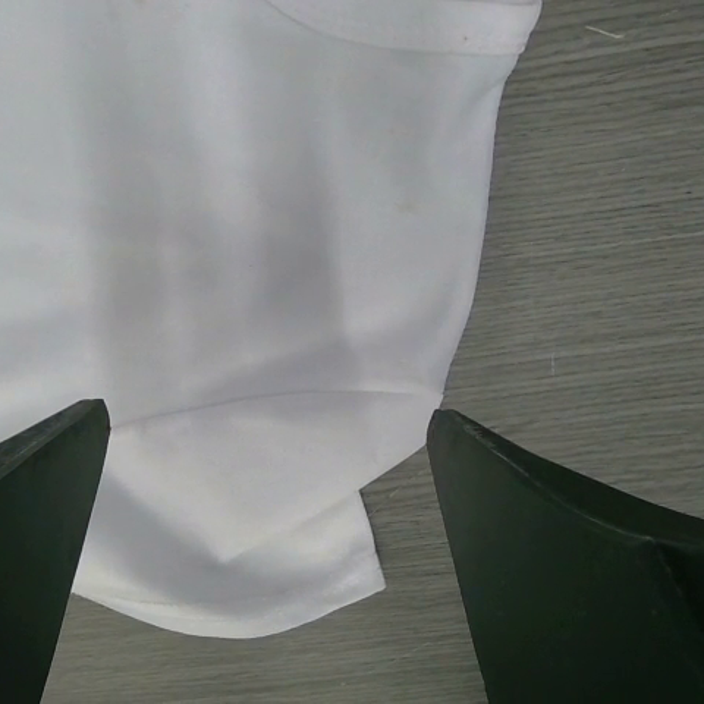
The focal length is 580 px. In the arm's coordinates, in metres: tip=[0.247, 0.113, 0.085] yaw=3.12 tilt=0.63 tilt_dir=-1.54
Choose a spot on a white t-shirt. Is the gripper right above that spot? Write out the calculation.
White t-shirt: at (200, 216)
Going straight down, the gripper lands at: (274, 352)
Error right in the picture ≈ -0.027 m
Error up in the picture ≈ 0.050 m
Picture right, in the arm's axes = (cos(yaw), sin(yaw)) = (cos(3.12), sin(3.12)) = (-1.000, 0.022)
Picture up, in the arm's axes = (-sin(yaw), cos(yaw)) = (-0.022, -1.000)
Move = error right × picture right + error up × picture up = -0.027 × (-1.000, 0.022) + 0.050 × (-0.022, -1.000) = (0.026, -0.051) m
Target = tip + move = (0.247, 0.113) + (0.026, -0.051) = (0.273, 0.062) m
Distance to move = √(0.026² + (-0.051)²) = 0.057 m
Lined up (within 0.02 m)? 0.057 ≥ 0.02, so no
